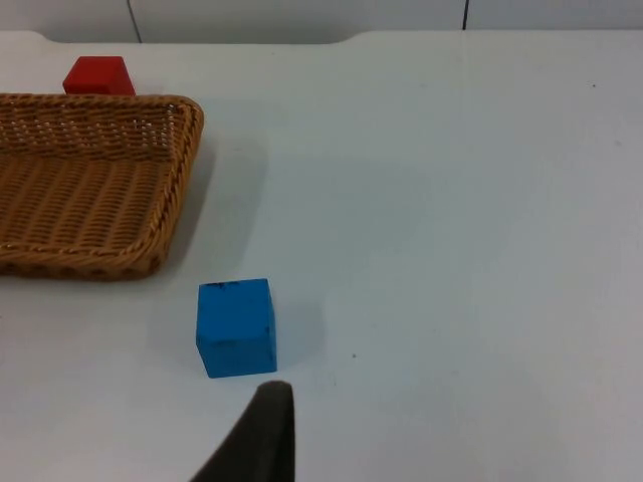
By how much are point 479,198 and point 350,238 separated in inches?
4.79

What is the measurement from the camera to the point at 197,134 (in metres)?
0.524

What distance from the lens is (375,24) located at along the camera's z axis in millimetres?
748

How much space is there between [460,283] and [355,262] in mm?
85

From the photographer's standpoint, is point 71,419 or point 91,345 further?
point 91,345

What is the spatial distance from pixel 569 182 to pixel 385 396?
26.9cm

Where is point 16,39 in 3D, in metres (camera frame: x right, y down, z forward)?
(-0.382, -0.276, 0.776)

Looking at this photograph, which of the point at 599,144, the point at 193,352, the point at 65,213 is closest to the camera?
the point at 193,352

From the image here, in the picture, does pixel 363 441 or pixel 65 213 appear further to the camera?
pixel 65 213

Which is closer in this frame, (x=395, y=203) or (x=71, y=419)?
(x=71, y=419)

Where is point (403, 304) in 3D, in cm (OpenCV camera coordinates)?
(6.3, 3.5, 46.7)

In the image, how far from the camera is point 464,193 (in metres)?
0.543

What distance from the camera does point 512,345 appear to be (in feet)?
1.434

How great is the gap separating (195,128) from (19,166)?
0.621 ft

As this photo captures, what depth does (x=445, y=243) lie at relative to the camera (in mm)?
505

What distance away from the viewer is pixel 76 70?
0.628 metres

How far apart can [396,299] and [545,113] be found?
10.91 inches

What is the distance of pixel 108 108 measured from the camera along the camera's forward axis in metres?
0.561

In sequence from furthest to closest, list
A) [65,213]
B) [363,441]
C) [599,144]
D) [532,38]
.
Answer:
[532,38]
[599,144]
[65,213]
[363,441]

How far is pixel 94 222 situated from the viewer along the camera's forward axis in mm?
528

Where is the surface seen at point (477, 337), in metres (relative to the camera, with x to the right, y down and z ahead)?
(0.114, 0.057, 0.443)

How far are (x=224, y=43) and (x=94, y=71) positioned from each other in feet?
0.670

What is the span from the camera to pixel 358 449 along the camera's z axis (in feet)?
1.293
